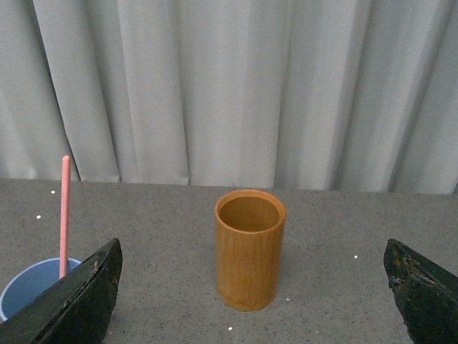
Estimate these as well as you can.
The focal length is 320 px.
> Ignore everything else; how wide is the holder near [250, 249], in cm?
7.4 cm.
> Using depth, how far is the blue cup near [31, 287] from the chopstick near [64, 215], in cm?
10.7 cm.
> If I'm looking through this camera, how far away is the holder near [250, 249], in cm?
34.1 cm.
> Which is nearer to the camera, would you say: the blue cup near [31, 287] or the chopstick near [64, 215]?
The chopstick.
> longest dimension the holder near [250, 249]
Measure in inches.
5.9 in.
